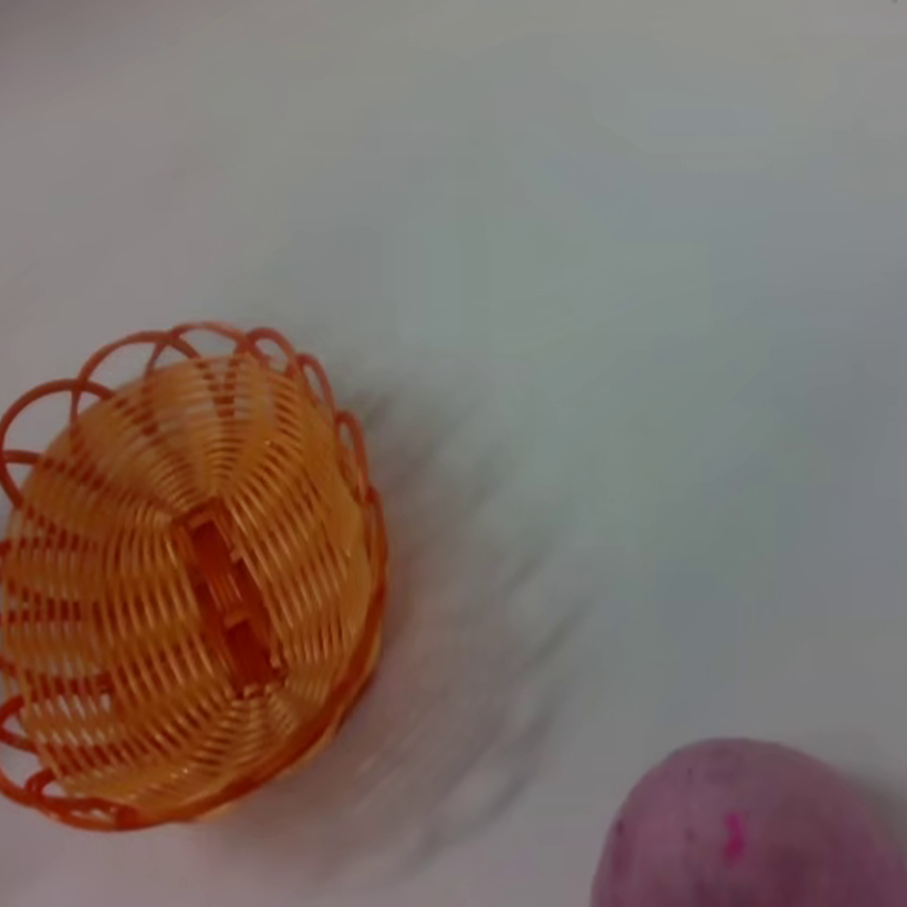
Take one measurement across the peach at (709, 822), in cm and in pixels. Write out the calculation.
Physical size ≈ 5.5 cm
Opposite edges: (615, 822), (883, 822)
Size in pixels = 883 - 615 = 268 px
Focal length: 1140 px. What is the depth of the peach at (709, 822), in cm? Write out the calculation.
Distance from the camera = focal length · physical size / size in pixels = 1140 · 5.5 / 268 = 23.4 cm
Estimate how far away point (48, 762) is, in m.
0.298
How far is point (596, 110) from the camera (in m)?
0.447
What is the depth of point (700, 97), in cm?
43.2
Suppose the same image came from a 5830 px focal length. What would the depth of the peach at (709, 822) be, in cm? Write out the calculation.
Distance from the camera = focal length · physical size / size in pixels = 5830 · 5.5 / 268 = 119.6 cm
